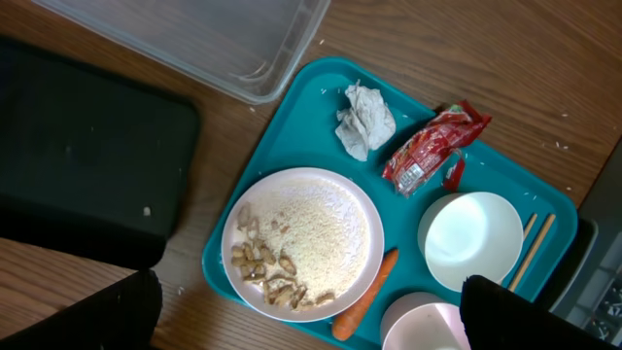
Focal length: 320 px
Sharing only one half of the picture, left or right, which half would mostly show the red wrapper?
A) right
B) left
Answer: A
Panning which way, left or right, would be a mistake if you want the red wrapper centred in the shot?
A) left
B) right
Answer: A
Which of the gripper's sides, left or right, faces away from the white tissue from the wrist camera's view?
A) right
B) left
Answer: B
